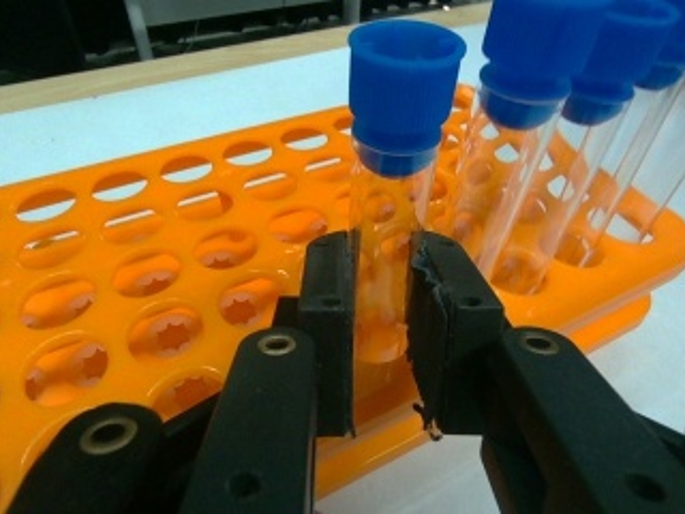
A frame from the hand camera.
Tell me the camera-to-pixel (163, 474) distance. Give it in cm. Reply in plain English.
Pixel (163, 474) sits 6.0 centimeters from the camera.
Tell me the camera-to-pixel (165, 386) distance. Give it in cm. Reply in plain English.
Pixel (165, 386) sits 9.8 centimeters from the camera.
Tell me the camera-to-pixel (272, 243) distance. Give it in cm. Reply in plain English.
Pixel (272, 243) sits 13.6 centimeters from the camera.
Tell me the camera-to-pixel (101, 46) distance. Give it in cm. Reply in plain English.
Pixel (101, 46) sits 184.1 centimeters from the camera.
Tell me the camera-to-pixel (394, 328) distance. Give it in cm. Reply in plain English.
Pixel (394, 328) sits 8.8 centimeters from the camera.
